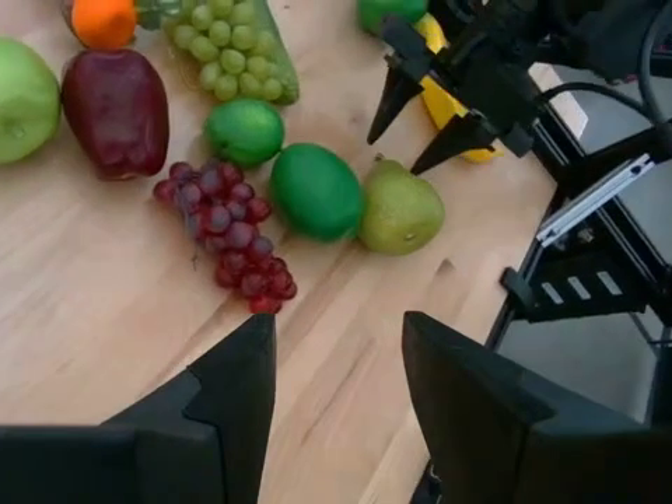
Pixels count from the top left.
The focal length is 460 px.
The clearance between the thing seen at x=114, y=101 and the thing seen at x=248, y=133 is 4 centimeters.
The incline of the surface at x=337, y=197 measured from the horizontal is 6°.
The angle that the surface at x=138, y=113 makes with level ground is 17°.
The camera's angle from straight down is 38°.
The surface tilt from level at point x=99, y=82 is 18°.
